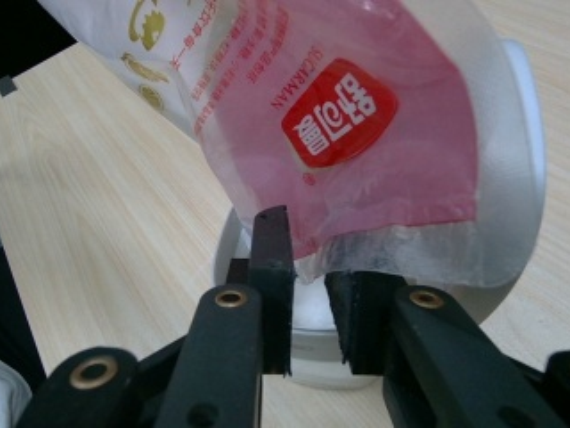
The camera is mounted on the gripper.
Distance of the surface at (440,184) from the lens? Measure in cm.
7.6 centimetres, roughly.
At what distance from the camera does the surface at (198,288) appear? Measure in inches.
The depth is 10.9 inches.
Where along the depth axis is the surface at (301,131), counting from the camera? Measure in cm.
8.9 centimetres.
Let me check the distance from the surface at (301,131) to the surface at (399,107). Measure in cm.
Around 2.3 centimetres, point to point.
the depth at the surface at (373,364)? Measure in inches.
The depth is 3.2 inches.
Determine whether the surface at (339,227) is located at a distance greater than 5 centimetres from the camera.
yes
